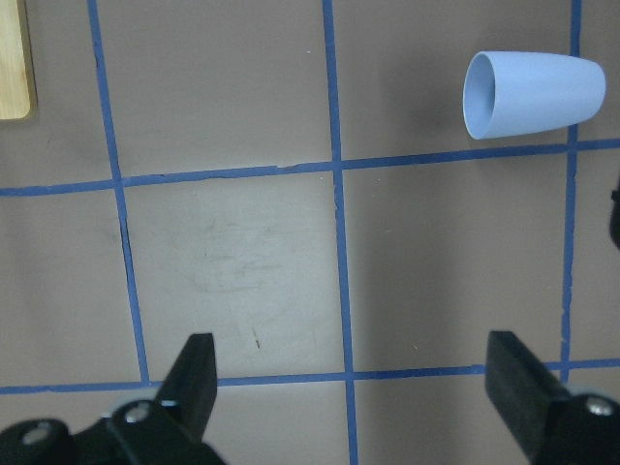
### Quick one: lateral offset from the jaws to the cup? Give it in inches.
6.1 inches right

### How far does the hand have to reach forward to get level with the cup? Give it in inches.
10.2 inches

